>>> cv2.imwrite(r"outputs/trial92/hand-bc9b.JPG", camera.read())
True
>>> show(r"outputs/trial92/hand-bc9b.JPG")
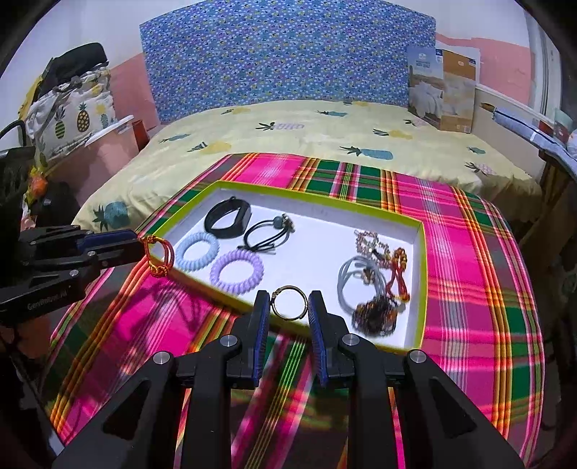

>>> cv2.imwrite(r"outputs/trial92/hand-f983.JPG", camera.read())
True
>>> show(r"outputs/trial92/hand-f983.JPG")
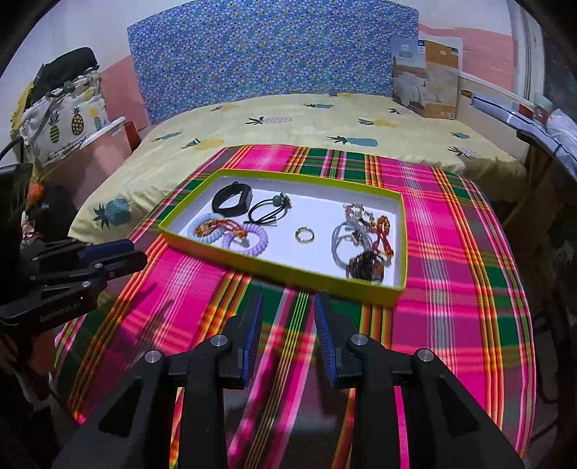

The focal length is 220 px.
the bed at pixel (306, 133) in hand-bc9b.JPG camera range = 76.5 centimetres
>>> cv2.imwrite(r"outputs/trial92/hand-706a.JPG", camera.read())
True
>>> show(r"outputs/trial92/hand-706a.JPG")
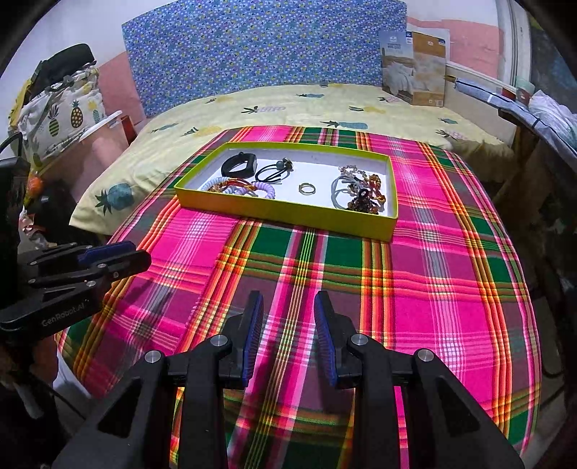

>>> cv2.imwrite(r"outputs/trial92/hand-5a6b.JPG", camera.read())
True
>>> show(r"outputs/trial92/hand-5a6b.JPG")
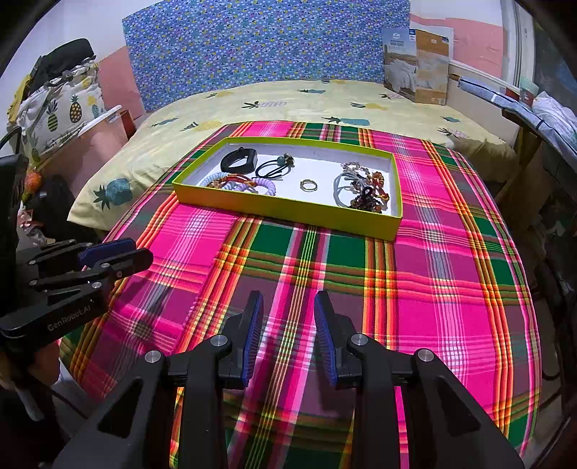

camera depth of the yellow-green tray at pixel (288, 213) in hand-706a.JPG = 23.6 centimetres
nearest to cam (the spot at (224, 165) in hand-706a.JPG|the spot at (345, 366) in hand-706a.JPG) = the spot at (345, 366) in hand-706a.JPG
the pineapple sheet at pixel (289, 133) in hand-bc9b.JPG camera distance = 77.3 centimetres
